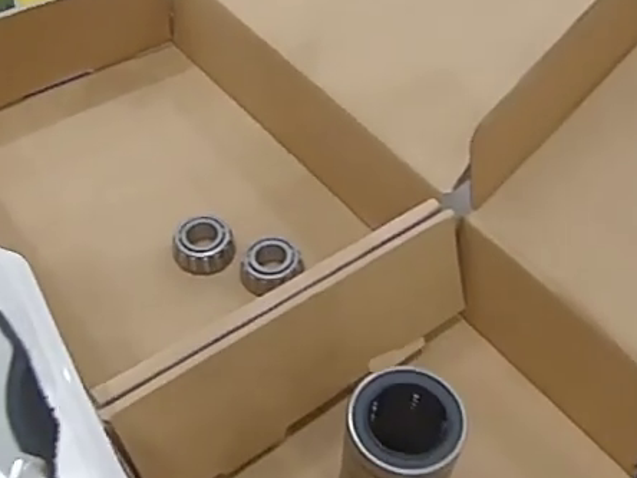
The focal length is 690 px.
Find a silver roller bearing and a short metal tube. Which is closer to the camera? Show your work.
Silver roller bearing: pixel (200, 243), depth ≈ 42.7 cm
Short metal tube: pixel (403, 427), depth ≈ 31.1 cm
Comparison: 31.1 < 42.7
Answer: short metal tube
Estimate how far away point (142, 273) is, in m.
0.416
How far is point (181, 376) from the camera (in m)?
0.300
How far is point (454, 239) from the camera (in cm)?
37.1
